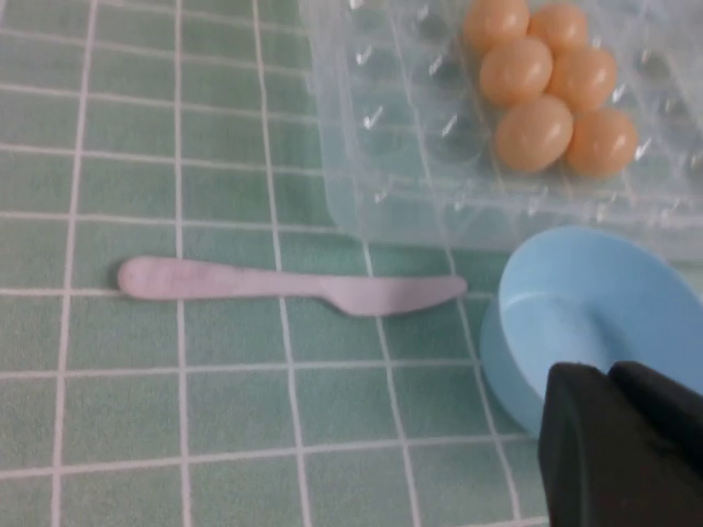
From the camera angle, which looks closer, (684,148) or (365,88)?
(365,88)

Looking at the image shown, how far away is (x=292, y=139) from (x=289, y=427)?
16.4 centimetres

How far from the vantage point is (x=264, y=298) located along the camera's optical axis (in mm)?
315

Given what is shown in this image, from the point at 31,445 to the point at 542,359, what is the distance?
236 mm

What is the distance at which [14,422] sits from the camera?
0.855 ft

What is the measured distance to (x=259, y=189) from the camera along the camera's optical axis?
0.348 m

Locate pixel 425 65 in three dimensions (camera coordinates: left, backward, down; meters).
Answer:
(-0.047, -0.437, -0.134)

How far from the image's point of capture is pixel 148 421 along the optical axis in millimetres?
274

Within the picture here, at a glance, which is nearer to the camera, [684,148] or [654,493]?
[654,493]

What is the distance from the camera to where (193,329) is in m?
0.299

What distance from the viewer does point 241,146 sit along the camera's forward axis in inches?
14.17

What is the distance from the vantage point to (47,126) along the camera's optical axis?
13.11 inches

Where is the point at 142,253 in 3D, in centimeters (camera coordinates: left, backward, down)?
(9.8, -31.1, -0.8)

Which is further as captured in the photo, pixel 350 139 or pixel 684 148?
pixel 684 148

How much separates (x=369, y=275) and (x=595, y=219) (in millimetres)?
119

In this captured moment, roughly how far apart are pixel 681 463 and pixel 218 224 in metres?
0.277

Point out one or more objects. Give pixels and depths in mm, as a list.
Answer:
- egg box [385,132]: 396 mm

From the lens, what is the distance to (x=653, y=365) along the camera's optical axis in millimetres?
345
